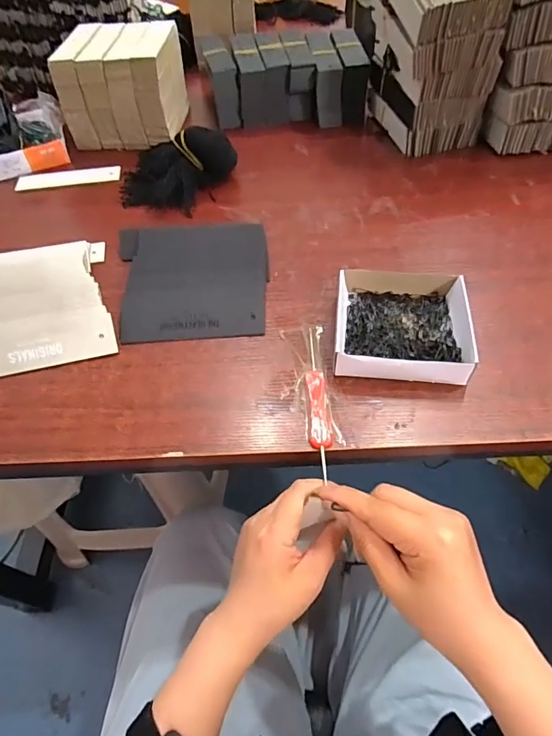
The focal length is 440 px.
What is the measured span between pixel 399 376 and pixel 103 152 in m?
0.527

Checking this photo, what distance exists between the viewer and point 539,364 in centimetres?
35.2

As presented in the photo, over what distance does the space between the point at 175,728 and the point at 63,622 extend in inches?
32.35

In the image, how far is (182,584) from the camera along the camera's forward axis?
1.507 feet

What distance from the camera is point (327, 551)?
294mm

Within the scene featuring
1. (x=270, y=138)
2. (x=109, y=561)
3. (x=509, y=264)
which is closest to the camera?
(x=509, y=264)

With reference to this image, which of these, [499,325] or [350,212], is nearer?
[499,325]

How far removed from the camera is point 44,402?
34.9 cm

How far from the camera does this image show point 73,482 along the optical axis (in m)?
0.695

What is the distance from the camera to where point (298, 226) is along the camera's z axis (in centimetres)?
47.6

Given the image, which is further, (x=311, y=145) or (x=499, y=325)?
(x=311, y=145)

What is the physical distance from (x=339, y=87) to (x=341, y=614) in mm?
651

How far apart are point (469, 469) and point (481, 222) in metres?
0.785

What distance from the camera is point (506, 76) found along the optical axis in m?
0.491

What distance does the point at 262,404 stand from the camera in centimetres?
34.3

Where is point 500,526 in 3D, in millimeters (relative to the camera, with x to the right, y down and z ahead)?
(526, 371, 1037)

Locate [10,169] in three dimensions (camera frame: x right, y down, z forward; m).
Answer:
(-0.340, -0.255, 0.569)

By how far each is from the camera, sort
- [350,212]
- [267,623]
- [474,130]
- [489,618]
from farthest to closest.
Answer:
[474,130]
[350,212]
[267,623]
[489,618]

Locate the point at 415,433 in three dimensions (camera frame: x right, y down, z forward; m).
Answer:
(0.101, 0.047, 0.321)

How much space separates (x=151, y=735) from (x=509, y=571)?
3.224 feet

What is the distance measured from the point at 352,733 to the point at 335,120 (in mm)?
697

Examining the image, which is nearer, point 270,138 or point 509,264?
point 509,264

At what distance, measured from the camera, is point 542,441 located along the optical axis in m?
0.312
